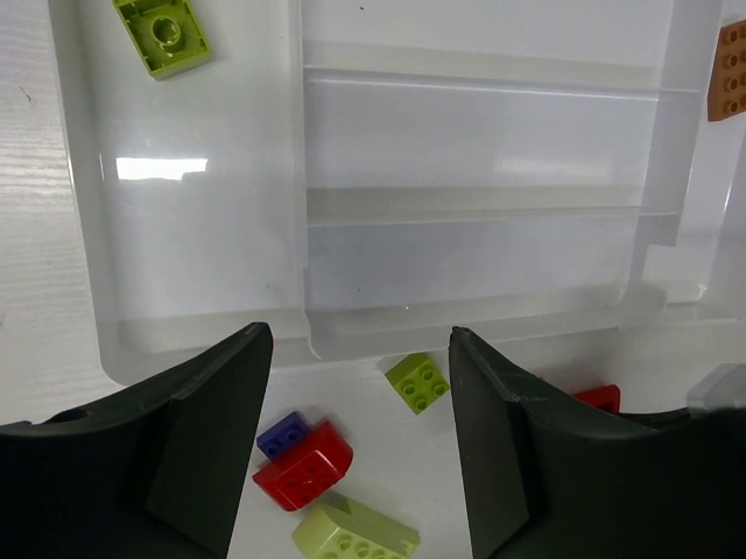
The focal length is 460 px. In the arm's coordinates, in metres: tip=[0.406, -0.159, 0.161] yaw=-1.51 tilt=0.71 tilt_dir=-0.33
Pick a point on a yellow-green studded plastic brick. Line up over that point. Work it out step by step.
Yellow-green studded plastic brick: pixel (345, 530)
Spot straight below the gripper: (292, 258)
Gap right in the image ≈ 0.024 m
Gap up in the image ≈ -0.183 m
Image right, in the arm's axes = (cos(yaw), sin(yaw)) = (cos(-1.51), sin(-1.51)) = (0.061, -0.998)
Image up, in the arm's axes = (-sin(yaw), cos(yaw)) = (0.998, 0.061)
Move = gap right × image right + gap up × image up = 0.024 × (0.061, -0.998) + (-0.183) × (0.998, 0.061) = (-0.181, -0.035) m
Goal = tip + move = (0.406, -0.159) + (-0.181, -0.035) = (0.225, -0.194) m
Distance to move = √((-0.181)² + (-0.035)²) = 0.184 m
Lined up before the move (within 0.02 m)? 0.184 ≥ 0.02, so no
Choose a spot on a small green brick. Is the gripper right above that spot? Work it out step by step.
Small green brick: pixel (417, 381)
Spot straight below the gripper: (292, 258)
Gap right in the image ≈ 0.080 m
Gap up in the image ≈ -0.087 m
Image right, in the arm's axes = (cos(yaw), sin(yaw)) = (cos(-1.51), sin(-1.51)) = (0.061, -0.998)
Image up, in the arm's axes = (-sin(yaw), cos(yaw)) = (0.998, 0.061)
Move = gap right × image right + gap up × image up = 0.080 × (0.061, -0.998) + (-0.087) × (0.998, 0.061) = (-0.082, -0.085) m
Goal = tip + move = (0.406, -0.159) + (-0.082, -0.085) = (0.324, -0.244) m
Distance to move = √((-0.082)² + (-0.085)²) = 0.118 m
Lined up (within 0.02 m)? 0.118 ≥ 0.02, so no
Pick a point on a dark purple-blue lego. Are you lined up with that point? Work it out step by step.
Dark purple-blue lego: pixel (291, 430)
Spot straight below the gripper: (292, 258)
Gap right in the image ≈ -0.005 m
Gap up in the image ≈ -0.115 m
Image right, in the arm's axes = (cos(yaw), sin(yaw)) = (cos(-1.51), sin(-1.51)) = (0.061, -0.998)
Image up, in the arm's axes = (-sin(yaw), cos(yaw)) = (0.998, 0.061)
Move = gap right × image right + gap up × image up = -0.005 × (0.061, -0.998) + (-0.115) × (0.998, 0.061) = (-0.115, -0.002) m
Goal = tip + move = (0.406, -0.159) + (-0.115, -0.002) = (0.291, -0.161) m
Distance to move = √((-0.115)² + (-0.002)²) = 0.115 m
Lined up (within 0.02 m)? 0.115 ≥ 0.02, so no
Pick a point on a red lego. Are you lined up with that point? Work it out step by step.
Red lego: pixel (319, 460)
Spot straight below the gripper: (292, 258)
Gap right in the image ≈ 0.010 m
Gap up in the image ≈ -0.131 m
Image right, in the arm's axes = (cos(yaw), sin(yaw)) = (cos(-1.51), sin(-1.51)) = (0.061, -0.998)
Image up, in the arm's axes = (-sin(yaw), cos(yaw)) = (0.998, 0.061)
Move = gap right × image right + gap up × image up = 0.010 × (0.061, -0.998) + (-0.131) × (0.998, 0.061) = (-0.130, -0.018) m
Goal = tip + move = (0.406, -0.159) + (-0.130, -0.018) = (0.276, -0.177) m
Distance to move = √((-0.130)² + (-0.018)²) = 0.131 m
Lined up (within 0.02 m)? 0.131 ≥ 0.02, so no
